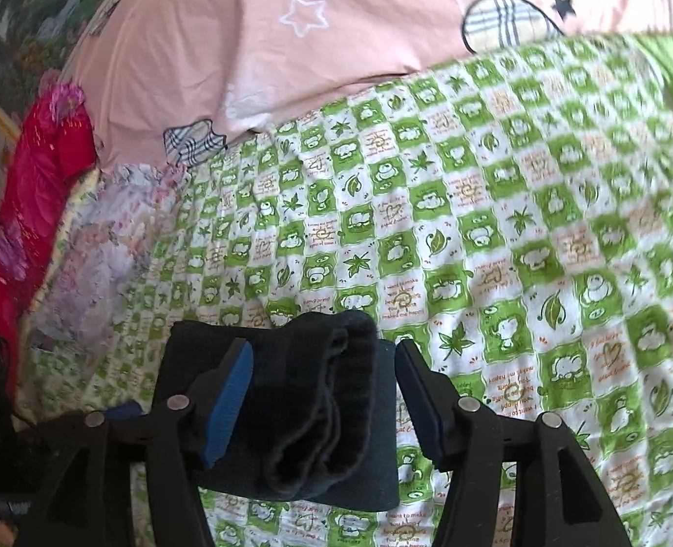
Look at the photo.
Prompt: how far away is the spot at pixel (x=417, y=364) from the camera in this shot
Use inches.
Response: 4.0 inches

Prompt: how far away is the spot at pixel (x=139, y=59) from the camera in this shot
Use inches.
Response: 12.7 inches

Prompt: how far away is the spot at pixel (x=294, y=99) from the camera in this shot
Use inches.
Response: 15.0 inches

